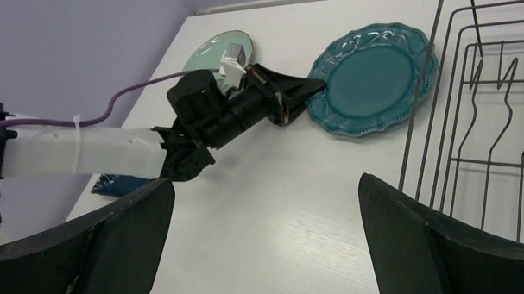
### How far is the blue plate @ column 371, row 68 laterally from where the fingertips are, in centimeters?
right 15.3

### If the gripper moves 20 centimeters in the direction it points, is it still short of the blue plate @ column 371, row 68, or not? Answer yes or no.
Yes

